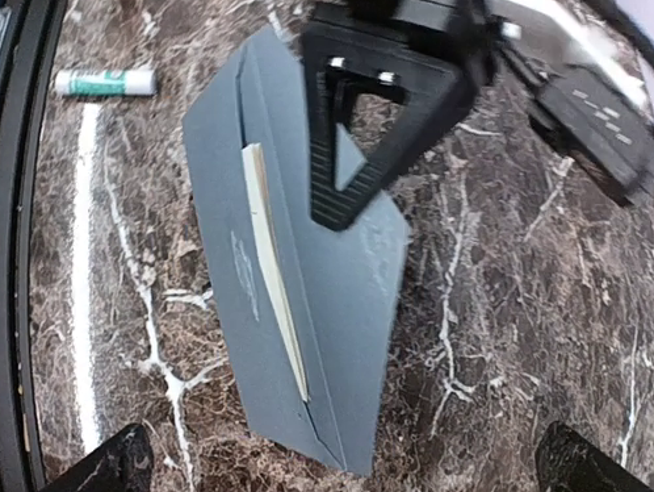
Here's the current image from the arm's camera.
Q: Give an estimate of the distance between the surface at <254, 234> and the surface at <448, 262>.
A: 0.202 metres
Q: Camera distance of the surface at <356, 396>?
A: 0.198 metres
Q: Depth reading at the surface at <448, 262>?
A: 0.371 metres
Q: What's the range from the camera to the surface at <74, 271>?
A: 0.299 metres
Q: Which is closer: the surface at <254, 234>, the surface at <185, 11>?
A: The surface at <254, 234>
Q: How far back from the lens is the surface at <145, 236>?
A: 0.317 metres
Q: How far is the surface at <16, 94> from me, looking through this camera?
A: 0.303 metres
Q: How distant is the surface at <74, 271> from the surface at <185, 11>?
A: 0.241 metres
